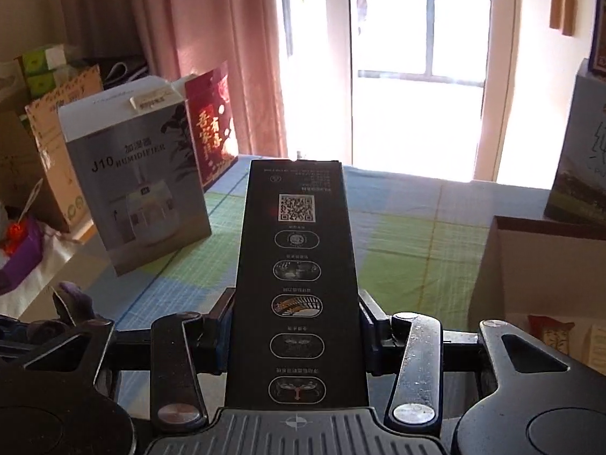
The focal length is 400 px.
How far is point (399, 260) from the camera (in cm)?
44.2
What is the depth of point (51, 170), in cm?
98.1
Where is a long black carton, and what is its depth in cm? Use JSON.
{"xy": [300, 276], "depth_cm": 12.7}
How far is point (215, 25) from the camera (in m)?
1.37
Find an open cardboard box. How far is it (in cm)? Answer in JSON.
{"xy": [565, 276], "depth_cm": 30.9}
